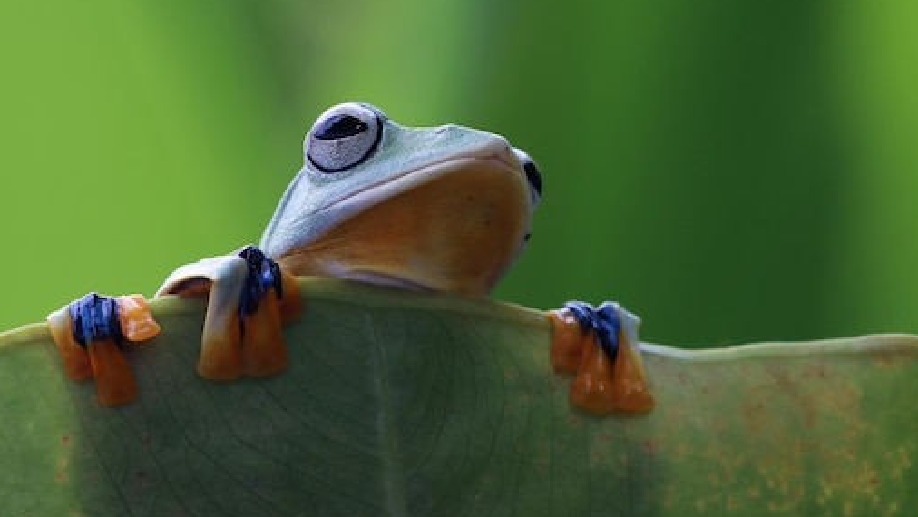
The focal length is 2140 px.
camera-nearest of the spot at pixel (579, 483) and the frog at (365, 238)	The spot at pixel (579, 483).
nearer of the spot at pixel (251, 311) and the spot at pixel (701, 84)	The spot at pixel (251, 311).
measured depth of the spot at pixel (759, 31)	23.6 cm.
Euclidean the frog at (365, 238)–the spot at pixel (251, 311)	4.4 cm.
